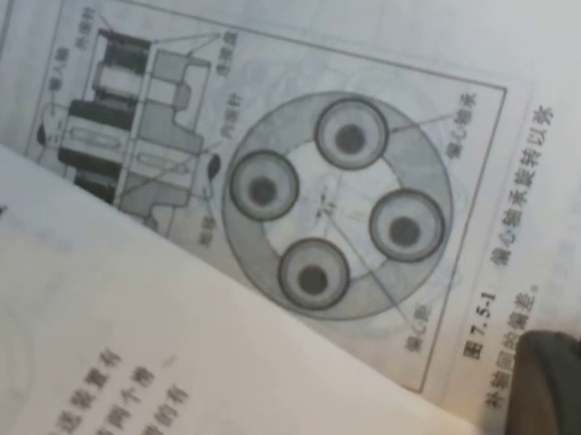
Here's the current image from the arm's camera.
Question: Which has the larger distance to the camera, the four-circle diagram at [338, 208] or the spot at [547, 417]?
Answer: It's the four-circle diagram at [338, 208].

Question: Find the distance between the spot at [177, 234] and the camera. Round it.
Answer: I'd estimate 13 cm.

Question: Compute the depth of the spot at [32, 104] in camera coordinates. Round it.
Answer: Its depth is about 13 cm.

Question: Depth reading at the spot at [346, 302]? Round it.
Answer: The depth is 12 cm.

Question: distance from camera to the spot at [536, 228]? Round it.
Answer: Somewhere near 11 cm.

Question: Give the 3D distance separating the four-circle diagram at [338, 208] and the spot at [32, 104]. Round it.
Answer: 5 cm

Question: depth from camera for the spot at [235, 19]
Round it.
Answer: Close to 12 cm.

